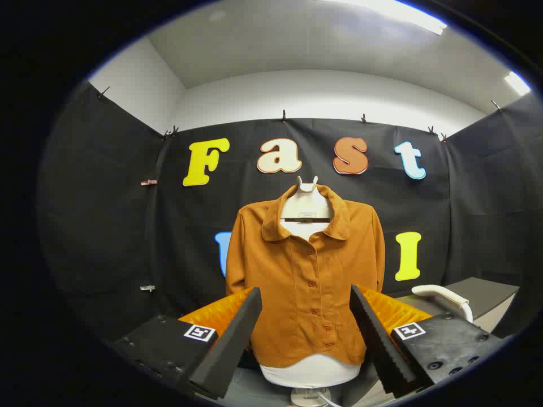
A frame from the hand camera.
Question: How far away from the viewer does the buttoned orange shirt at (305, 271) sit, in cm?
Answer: 42.2

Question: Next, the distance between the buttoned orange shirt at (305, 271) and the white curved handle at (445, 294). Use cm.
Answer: 43.9

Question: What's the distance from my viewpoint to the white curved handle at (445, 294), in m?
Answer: 0.283

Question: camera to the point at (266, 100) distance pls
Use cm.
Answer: 112.1

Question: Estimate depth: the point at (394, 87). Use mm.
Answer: 1046

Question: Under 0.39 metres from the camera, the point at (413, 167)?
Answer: No

